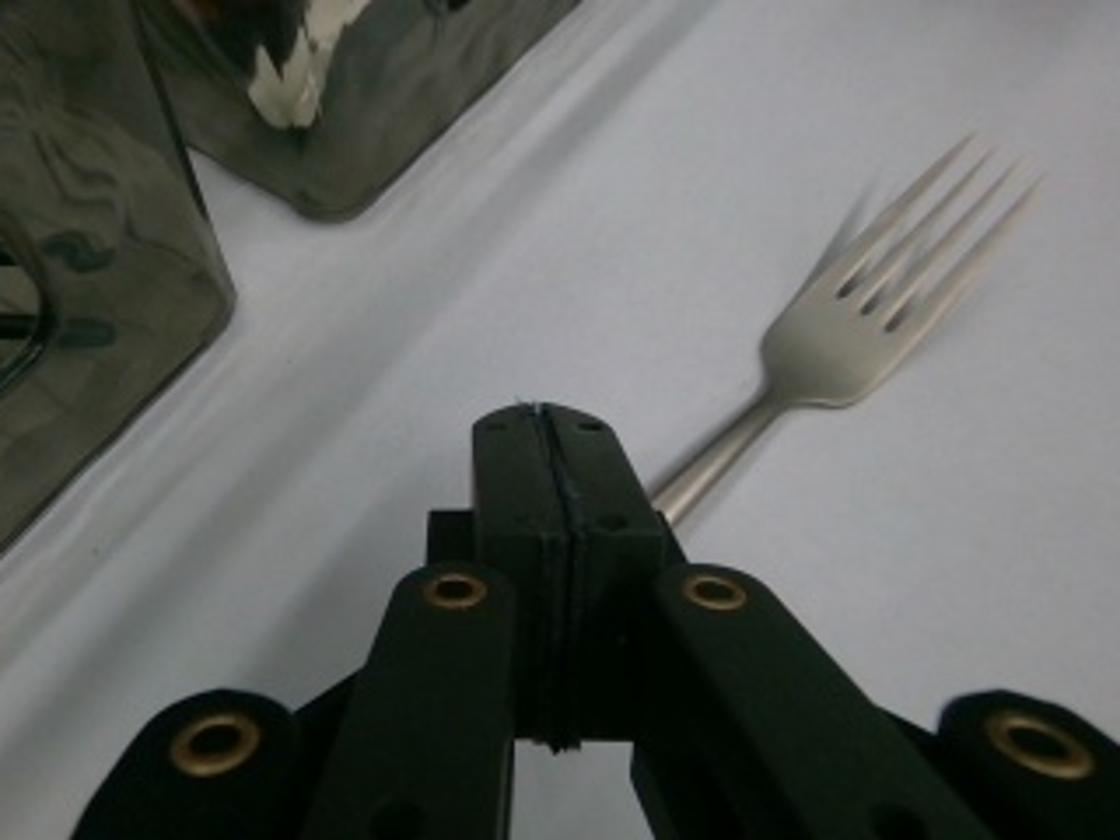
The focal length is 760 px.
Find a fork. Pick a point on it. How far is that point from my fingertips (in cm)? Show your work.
Where the fingertips would meet: pixel (534, 470), depth ≈ 11.4 cm
Fork: pixel (859, 320), depth ≈ 16.0 cm
Ahead = object depth − fingertip depth = 16.0 − 11.4 = 4.6 cm
Right of the fingertips ≈ 7.3 cm
Down from the fingertips ≈ -2.9 cm
Total distance = √(ahead² + right² + down²) = √(4.6² + 7.3² + (-2.9)²) = 9.1 cm
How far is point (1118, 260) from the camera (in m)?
0.17
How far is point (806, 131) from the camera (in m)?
0.19
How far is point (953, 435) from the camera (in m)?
0.15
